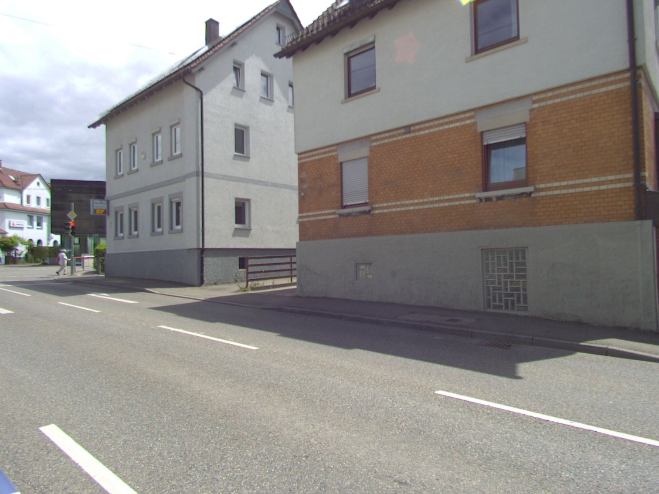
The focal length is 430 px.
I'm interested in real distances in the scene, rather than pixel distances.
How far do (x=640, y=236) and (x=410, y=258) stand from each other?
4583 millimetres

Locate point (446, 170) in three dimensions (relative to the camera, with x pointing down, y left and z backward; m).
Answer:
(-1.70, -2.70, -10.06)

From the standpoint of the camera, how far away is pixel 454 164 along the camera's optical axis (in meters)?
9.95

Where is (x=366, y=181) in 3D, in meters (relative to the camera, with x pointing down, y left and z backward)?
(-1.71, -1.00, -11.66)

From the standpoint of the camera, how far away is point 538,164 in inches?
346

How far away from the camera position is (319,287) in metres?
12.6

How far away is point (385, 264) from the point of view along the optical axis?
1112cm

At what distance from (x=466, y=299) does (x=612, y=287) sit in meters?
2.75

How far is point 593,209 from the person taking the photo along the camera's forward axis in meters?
8.15

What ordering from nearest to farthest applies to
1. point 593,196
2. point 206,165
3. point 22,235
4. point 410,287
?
point 593,196, point 410,287, point 206,165, point 22,235

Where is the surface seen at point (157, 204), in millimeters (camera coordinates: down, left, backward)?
(-1877, 7824, -19629)

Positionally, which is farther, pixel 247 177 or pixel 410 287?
pixel 247 177

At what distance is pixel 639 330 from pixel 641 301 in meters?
0.49

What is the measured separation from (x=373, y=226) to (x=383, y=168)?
58.1 inches

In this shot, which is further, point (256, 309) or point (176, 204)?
point (176, 204)

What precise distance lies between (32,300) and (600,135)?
15102 mm

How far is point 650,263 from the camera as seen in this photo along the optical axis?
24.7 feet

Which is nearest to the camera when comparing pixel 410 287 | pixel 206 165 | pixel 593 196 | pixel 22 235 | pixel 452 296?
pixel 593 196

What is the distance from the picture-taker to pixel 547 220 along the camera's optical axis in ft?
28.5

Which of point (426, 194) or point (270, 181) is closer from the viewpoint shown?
point (426, 194)

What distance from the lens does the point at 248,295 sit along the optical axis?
45.4 ft

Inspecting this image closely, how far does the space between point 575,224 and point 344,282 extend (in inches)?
227

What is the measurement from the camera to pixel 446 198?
33.1 feet
